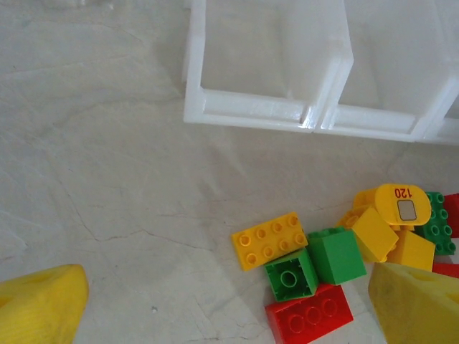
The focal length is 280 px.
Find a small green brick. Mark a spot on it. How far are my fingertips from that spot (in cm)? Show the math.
Where the fingertips would meet: pixel (227, 279), depth ≈ 9.3 cm
Small green brick: pixel (294, 279), depth ≈ 23.0 cm
Ahead = object depth − fingertip depth = 23.0 − 9.3 = 13.7 cm
Right of the fingertips ≈ 5.6 cm
Down from the fingertips ≈ 5.2 cm
Distance = √(ahead² + right² + down²) = √(13.7² + 5.6² + 5.2²) = 15.7 cm
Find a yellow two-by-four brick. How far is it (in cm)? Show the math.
Location: (263, 243)
Opposite edges: (263, 223), (275, 258)
Size in the image = √((275 − 263)² + (258 − 223)²) = 37 px
Real size ≈ 3.0 cm
Distance = focal length × real size ÷ size in the image = 280 × 3.0 ÷ 37 = 22.7 cm
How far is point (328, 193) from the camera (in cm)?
27.9
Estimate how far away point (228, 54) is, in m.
0.293
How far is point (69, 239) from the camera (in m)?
0.211
